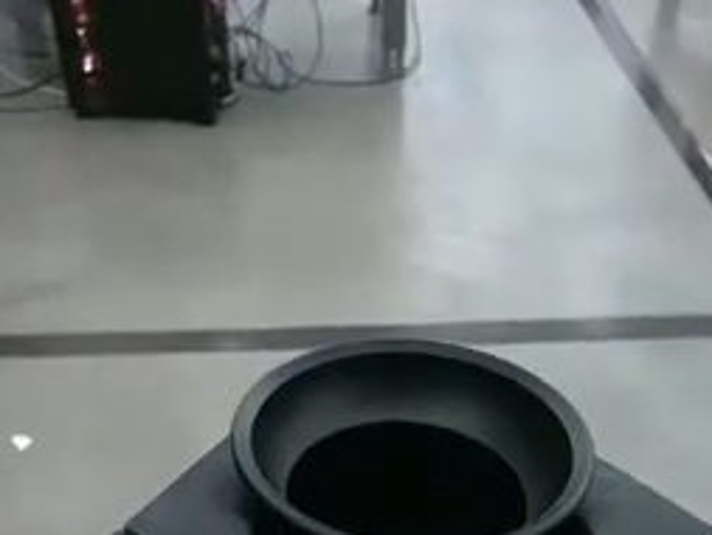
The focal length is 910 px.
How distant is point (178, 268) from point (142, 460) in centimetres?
59.0

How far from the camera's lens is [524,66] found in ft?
9.871

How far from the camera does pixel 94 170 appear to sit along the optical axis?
2.477 m

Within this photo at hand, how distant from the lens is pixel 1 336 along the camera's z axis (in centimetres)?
191.1

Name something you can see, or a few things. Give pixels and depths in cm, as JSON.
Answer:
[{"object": "black candlestick", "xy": [409, 513], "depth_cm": 10.4}]

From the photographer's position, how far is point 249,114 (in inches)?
108.15

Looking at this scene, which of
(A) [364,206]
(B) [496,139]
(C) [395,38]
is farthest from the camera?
(C) [395,38]

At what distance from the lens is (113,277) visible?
208.6 cm

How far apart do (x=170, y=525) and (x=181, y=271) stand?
2.073 metres

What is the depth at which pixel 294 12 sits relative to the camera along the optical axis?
315.2 cm

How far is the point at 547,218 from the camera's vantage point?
2308 millimetres

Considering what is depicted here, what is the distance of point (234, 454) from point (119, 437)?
5.511 ft

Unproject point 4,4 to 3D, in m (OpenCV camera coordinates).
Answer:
(-1.241, -0.925, 3.173)

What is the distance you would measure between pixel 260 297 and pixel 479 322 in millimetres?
485

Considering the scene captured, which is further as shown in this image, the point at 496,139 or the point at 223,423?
the point at 496,139

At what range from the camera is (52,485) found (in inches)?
62.21

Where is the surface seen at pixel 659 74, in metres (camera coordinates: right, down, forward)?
(0.952, -0.605, 2.965)

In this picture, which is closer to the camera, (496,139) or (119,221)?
(119,221)
